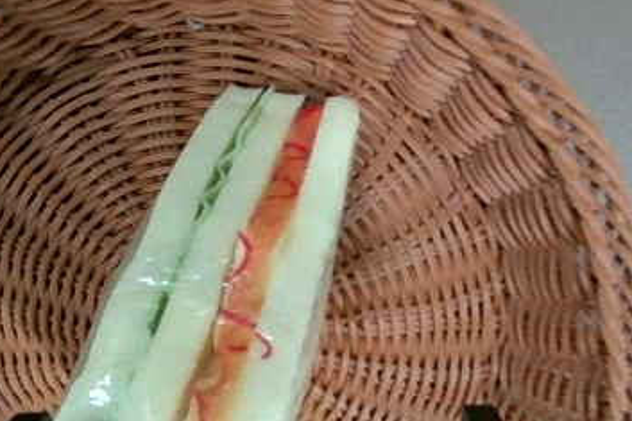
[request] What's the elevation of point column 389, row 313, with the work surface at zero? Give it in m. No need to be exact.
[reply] 0.02 meters
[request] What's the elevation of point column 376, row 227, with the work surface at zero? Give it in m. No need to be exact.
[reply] 0.02 meters
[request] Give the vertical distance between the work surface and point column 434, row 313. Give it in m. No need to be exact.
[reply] 0.02 meters
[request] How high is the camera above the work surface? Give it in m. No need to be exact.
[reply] 0.25 meters
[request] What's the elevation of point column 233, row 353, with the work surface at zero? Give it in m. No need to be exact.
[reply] 0.09 meters
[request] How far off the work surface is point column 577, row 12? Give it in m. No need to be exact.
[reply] 0.00 meters
